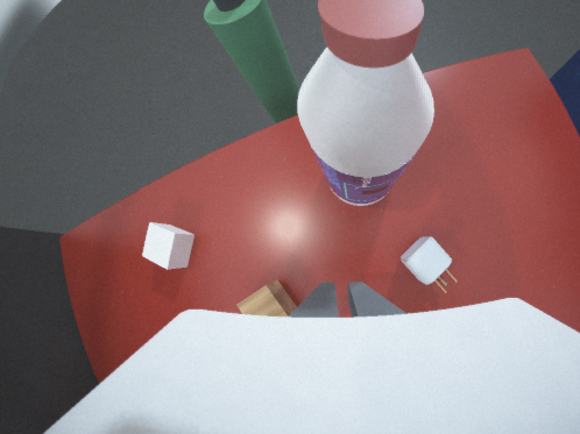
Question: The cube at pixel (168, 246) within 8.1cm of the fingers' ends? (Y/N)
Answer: N

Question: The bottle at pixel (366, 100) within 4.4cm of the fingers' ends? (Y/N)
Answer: N

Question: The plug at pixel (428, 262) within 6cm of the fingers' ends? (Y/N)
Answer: N

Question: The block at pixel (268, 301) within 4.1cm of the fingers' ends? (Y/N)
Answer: N

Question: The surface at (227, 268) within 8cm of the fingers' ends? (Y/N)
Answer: N

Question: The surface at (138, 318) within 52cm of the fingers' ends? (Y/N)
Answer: Y

